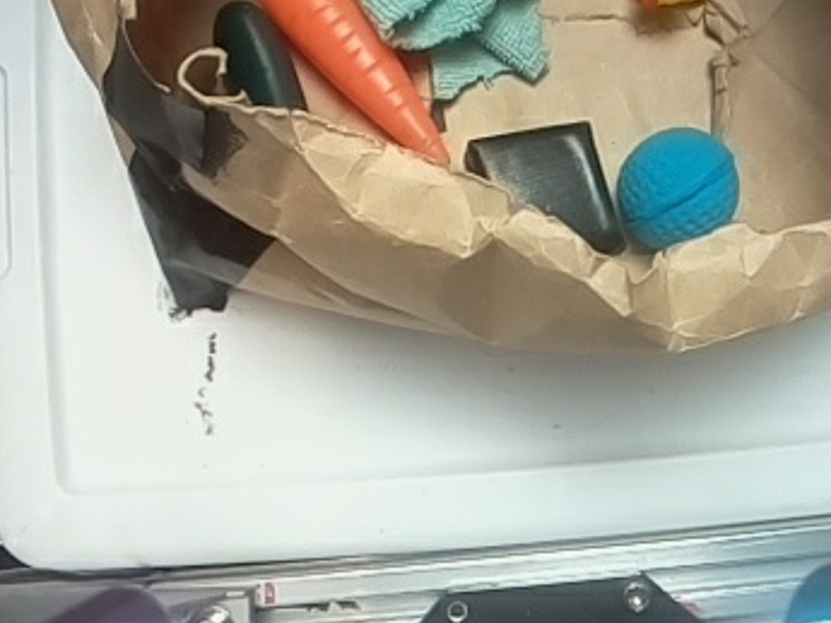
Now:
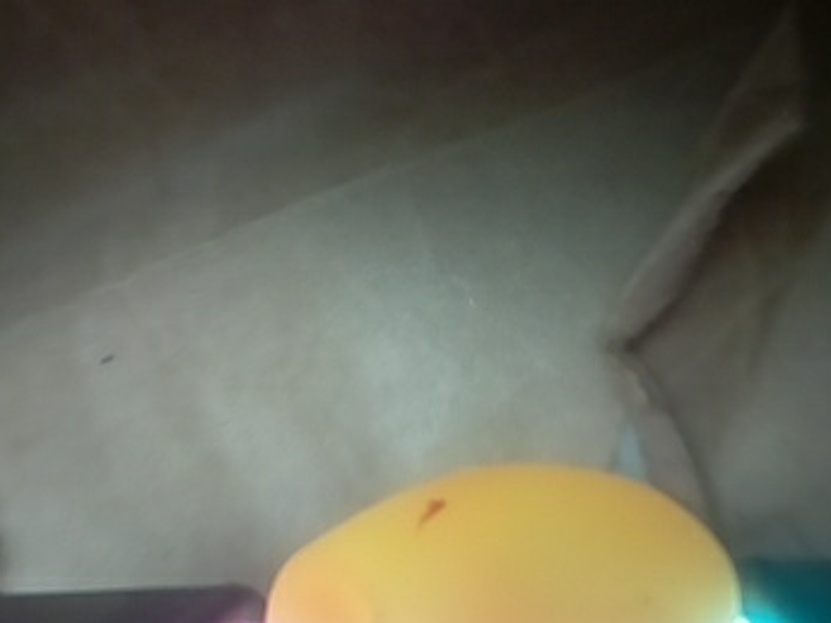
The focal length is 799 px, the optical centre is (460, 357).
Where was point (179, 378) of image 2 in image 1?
out of view
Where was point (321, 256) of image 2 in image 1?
out of view
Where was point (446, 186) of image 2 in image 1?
out of view
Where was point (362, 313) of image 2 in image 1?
out of view
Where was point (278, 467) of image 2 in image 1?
out of view
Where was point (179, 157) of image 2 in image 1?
out of view
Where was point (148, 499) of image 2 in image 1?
out of view
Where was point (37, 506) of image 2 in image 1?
out of view
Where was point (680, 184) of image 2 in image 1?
out of view
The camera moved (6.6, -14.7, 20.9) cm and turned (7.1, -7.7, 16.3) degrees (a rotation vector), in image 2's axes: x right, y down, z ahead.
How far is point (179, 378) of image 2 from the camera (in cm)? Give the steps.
Same point in image 1: out of view, so can't triangulate
Depth by eye: about 10.0 cm
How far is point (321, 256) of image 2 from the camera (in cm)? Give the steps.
Same point in image 1: out of view, so can't triangulate
Depth by eye: about 9.8 cm
